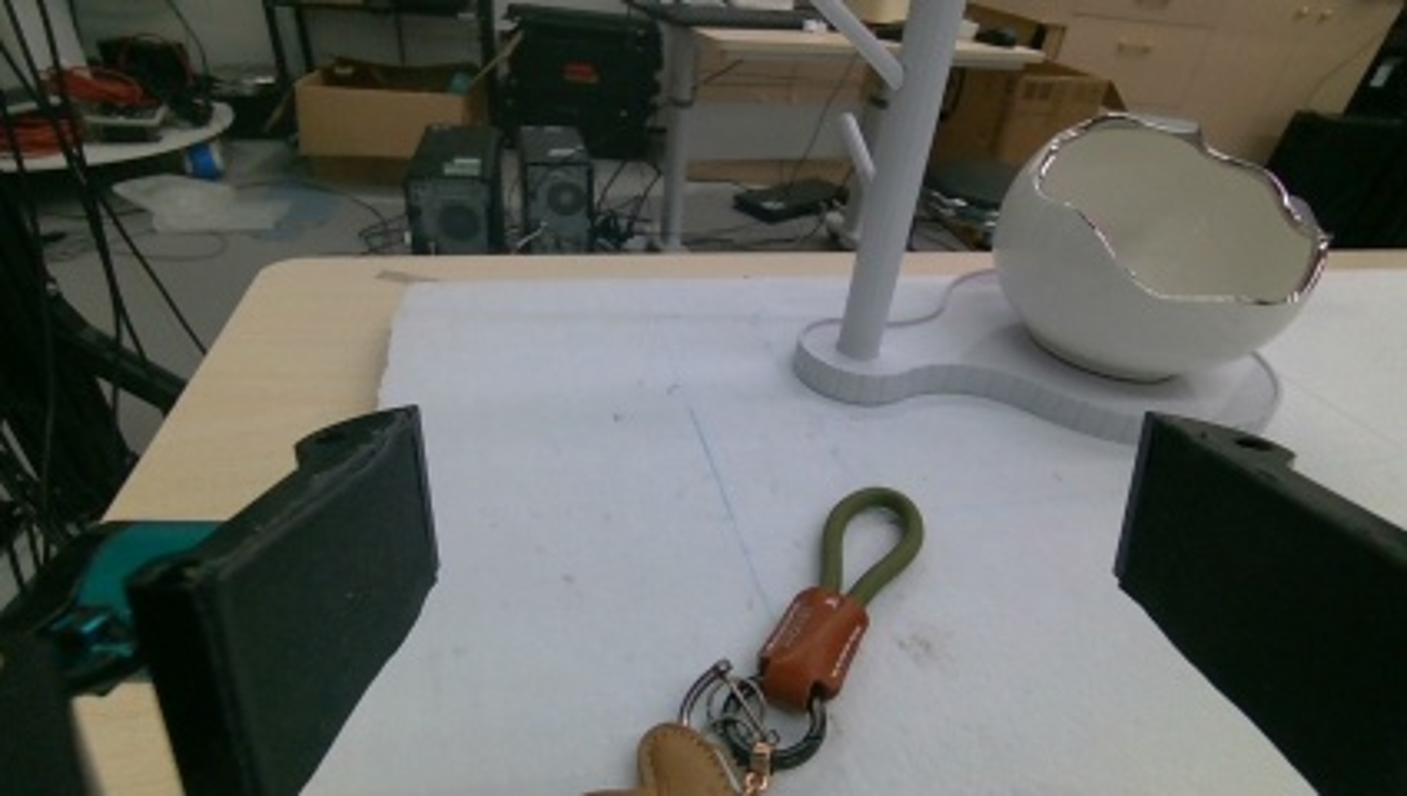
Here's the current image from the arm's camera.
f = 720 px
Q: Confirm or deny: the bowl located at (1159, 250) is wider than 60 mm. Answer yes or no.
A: yes
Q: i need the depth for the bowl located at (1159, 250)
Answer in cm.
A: 38.3 cm, roughly.
